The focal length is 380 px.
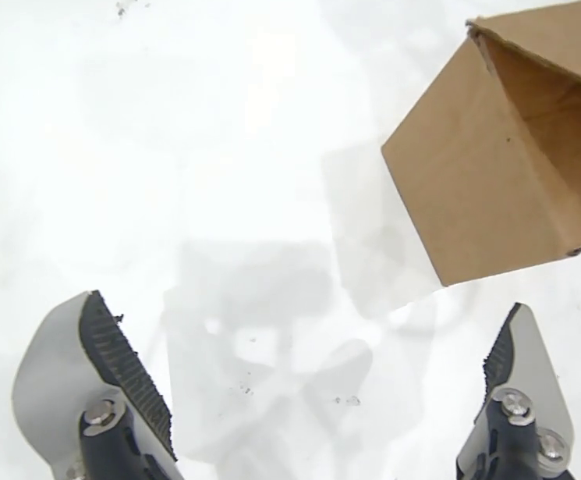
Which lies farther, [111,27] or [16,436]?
[111,27]

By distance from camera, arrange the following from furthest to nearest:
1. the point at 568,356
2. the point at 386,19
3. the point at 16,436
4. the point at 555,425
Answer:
the point at 386,19 > the point at 568,356 > the point at 16,436 > the point at 555,425

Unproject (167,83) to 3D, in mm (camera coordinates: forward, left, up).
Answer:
(195, 58, 74)

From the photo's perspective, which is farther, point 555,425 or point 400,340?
point 400,340

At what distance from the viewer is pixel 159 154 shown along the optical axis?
0.186m

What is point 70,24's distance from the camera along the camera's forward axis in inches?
7.75

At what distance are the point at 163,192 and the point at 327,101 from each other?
0.095 meters

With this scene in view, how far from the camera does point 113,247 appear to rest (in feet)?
0.563

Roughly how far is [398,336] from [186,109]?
150 millimetres

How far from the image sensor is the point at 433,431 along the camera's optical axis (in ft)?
0.544

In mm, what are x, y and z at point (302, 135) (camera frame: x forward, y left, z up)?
(197, -6, 52)

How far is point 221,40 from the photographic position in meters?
0.205

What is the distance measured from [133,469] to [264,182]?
0.143 metres

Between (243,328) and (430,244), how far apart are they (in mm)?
100

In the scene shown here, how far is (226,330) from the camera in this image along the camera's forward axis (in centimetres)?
16.8

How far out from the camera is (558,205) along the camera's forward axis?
113mm

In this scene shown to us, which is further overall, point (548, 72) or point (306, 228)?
point (306, 228)

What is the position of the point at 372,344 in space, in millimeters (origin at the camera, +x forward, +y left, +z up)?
(174, -39, -50)

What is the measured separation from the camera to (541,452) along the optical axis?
68 mm

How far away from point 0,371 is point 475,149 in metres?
0.206

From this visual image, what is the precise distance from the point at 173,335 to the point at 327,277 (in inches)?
2.95

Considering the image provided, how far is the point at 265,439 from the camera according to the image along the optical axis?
0.515 ft

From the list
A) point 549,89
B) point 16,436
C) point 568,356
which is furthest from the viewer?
point 568,356
